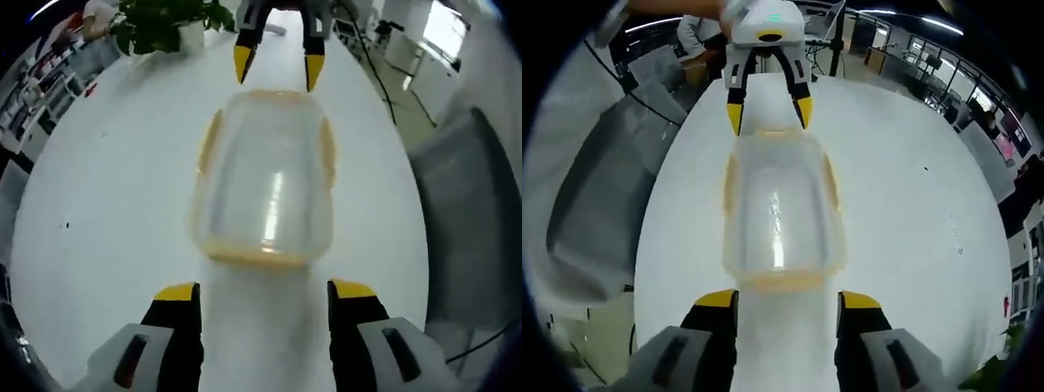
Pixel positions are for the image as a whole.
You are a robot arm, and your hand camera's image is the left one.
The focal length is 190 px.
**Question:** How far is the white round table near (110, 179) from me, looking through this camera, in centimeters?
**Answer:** In this image, the depth of the white round table near (110, 179) is roughly 23.6 centimeters.

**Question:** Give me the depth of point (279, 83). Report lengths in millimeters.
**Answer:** The camera sees point (279, 83) at a depth of 326 millimeters.

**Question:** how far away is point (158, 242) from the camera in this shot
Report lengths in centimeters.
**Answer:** Along the camera's viewing axis, point (158, 242) is 19.4 centimeters out.

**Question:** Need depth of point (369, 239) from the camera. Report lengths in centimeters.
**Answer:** The z-distance from the camera to point (369, 239) is 19.3 centimeters.

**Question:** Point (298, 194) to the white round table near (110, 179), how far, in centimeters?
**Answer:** The vector from point (298, 194) to the white round table near (110, 179) has a length of 29.8 centimeters.

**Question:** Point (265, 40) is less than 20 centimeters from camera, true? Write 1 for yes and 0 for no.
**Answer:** 0

